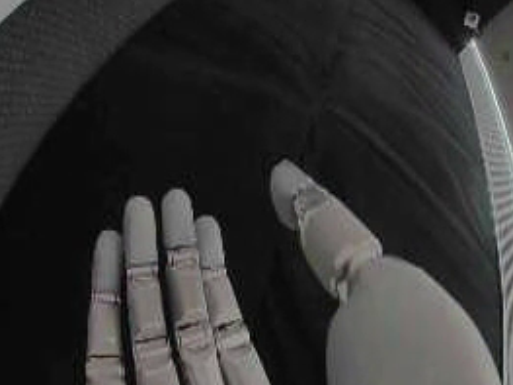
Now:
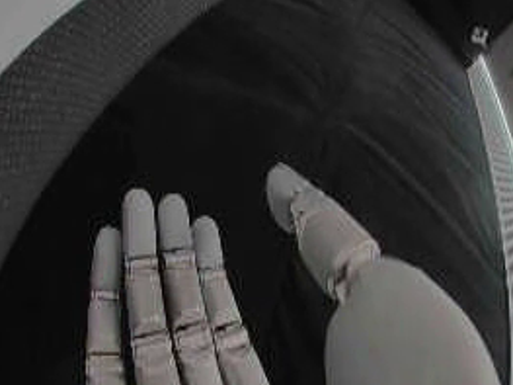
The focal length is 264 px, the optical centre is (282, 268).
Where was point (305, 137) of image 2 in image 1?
[292, 122]
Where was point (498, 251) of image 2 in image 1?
[490, 235]
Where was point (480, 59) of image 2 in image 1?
[472, 43]
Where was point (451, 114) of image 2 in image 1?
[442, 98]
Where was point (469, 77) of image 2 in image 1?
[460, 61]
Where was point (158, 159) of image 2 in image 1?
[140, 149]
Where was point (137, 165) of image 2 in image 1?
[115, 153]
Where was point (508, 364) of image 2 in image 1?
[501, 347]
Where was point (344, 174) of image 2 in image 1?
[332, 160]
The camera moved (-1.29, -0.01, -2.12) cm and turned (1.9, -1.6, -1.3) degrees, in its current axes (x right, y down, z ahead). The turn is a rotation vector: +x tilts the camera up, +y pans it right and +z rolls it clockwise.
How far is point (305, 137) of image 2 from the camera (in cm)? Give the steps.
Same point in image 1: (292, 122)
Lens distortion: too large to triangulate
Depth by eye ≈ 78.8 cm
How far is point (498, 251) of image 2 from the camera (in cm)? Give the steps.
Same point in image 1: (490, 235)
Lens distortion: too large to triangulate
Depth by eye ≈ 124.1 cm
